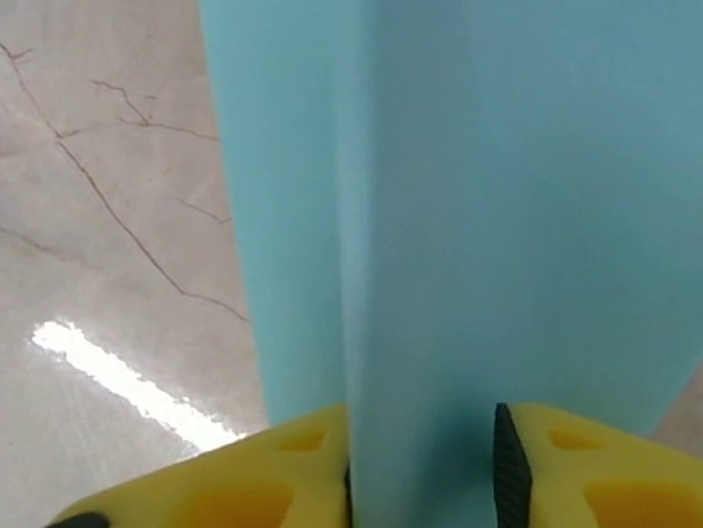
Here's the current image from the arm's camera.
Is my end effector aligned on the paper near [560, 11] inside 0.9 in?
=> No.
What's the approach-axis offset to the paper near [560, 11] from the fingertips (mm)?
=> 27 mm.
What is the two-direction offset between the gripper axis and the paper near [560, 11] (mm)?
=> Right: 17 mm; up: 50 mm.
